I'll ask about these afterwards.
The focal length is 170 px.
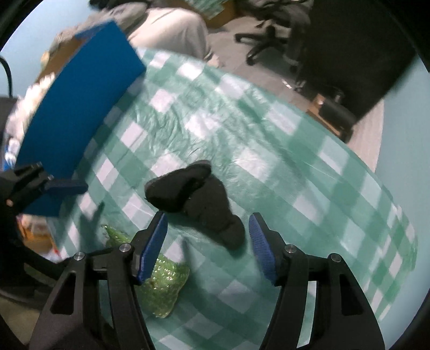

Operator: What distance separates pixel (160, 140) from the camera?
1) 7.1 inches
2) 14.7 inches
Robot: 1
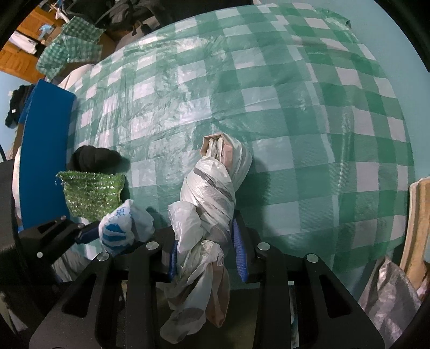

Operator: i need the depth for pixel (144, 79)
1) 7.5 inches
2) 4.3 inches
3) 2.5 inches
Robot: 1
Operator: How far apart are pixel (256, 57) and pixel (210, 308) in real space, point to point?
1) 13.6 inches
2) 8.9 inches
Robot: 2
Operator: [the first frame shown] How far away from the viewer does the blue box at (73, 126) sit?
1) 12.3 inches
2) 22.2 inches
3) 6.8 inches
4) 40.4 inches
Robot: 3
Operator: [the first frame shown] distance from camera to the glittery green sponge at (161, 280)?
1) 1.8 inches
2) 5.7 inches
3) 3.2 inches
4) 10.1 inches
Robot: 2
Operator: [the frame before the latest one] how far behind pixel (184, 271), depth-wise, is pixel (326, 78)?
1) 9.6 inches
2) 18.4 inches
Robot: 2
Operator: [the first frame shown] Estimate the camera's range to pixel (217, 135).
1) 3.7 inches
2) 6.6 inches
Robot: 2
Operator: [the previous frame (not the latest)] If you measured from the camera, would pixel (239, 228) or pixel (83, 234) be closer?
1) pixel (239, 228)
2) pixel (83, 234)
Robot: 1
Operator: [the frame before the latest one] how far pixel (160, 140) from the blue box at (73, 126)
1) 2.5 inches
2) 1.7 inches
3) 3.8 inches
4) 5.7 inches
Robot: 4
